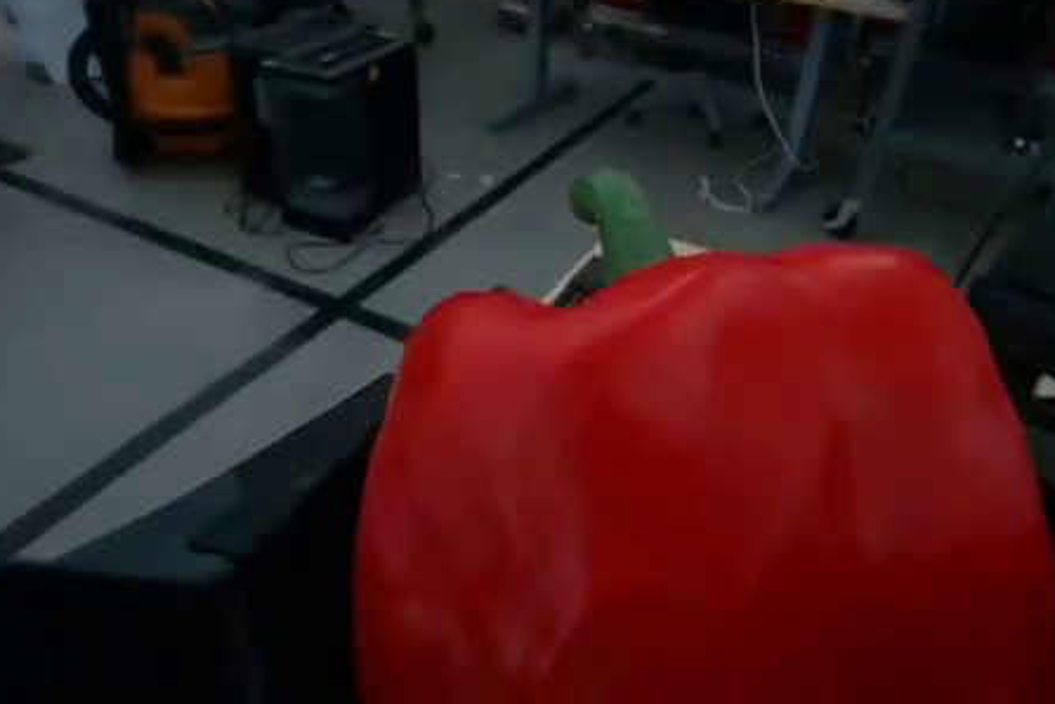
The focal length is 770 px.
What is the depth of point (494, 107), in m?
3.294
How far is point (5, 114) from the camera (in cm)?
292.8
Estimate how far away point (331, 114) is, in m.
2.164
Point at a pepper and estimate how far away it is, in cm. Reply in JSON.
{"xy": [704, 511], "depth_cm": 6.4}
